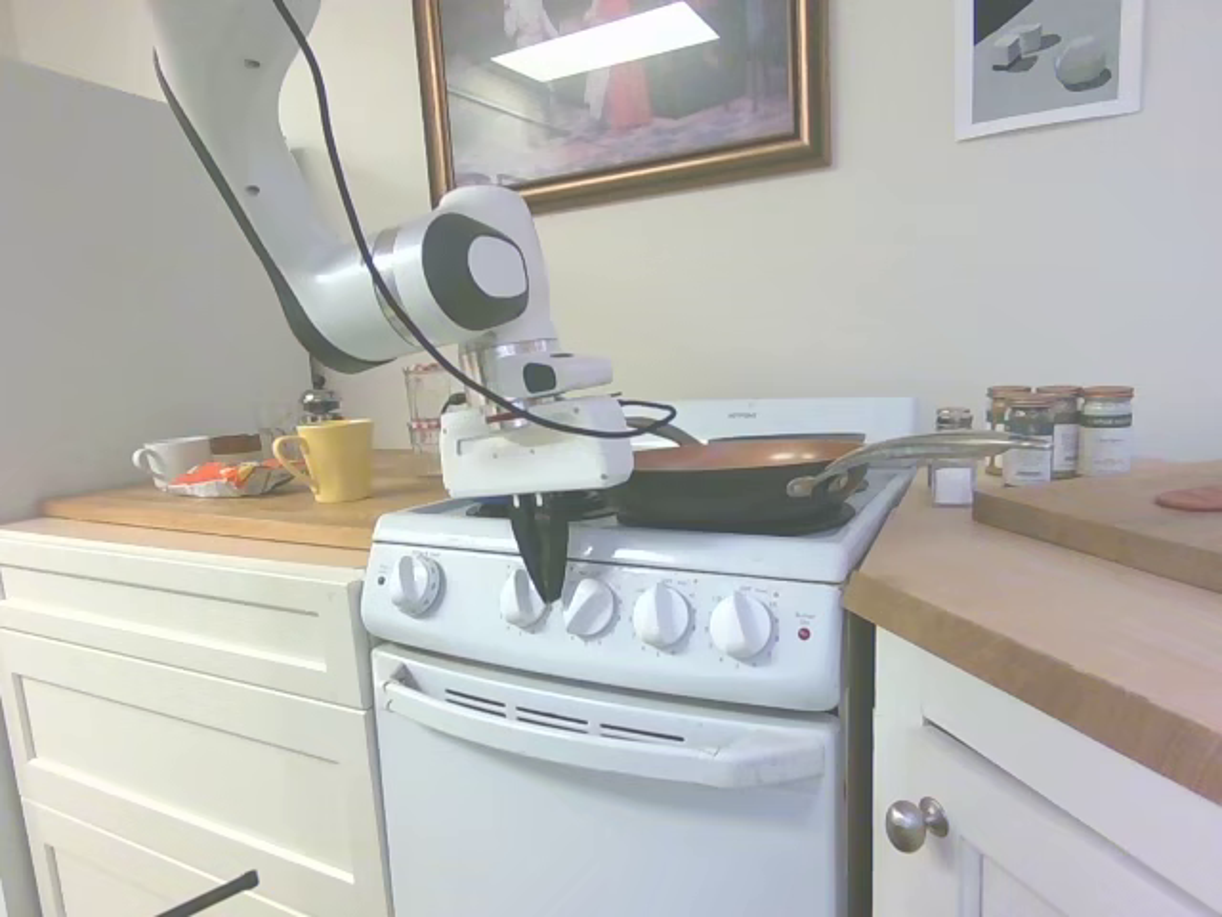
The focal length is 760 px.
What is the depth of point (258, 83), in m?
0.47
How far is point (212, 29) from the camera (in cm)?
42.5
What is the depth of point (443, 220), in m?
0.53
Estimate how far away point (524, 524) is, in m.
0.66
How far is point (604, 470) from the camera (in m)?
0.59
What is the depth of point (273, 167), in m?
0.53
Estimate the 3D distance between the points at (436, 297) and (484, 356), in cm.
9.8
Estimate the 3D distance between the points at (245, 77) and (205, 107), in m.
0.04
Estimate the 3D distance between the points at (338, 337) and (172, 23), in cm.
21.1
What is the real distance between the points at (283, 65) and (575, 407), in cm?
29.4
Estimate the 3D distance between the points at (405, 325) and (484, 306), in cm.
5.8
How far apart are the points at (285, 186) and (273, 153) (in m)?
0.02
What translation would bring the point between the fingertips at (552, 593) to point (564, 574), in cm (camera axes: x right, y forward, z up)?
1.0, -0.2, 1.7
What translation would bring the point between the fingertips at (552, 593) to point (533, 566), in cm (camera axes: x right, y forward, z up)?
-1.6, -0.7, 2.5
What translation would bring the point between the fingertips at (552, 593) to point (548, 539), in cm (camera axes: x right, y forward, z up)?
-0.1, -2.3, 5.0
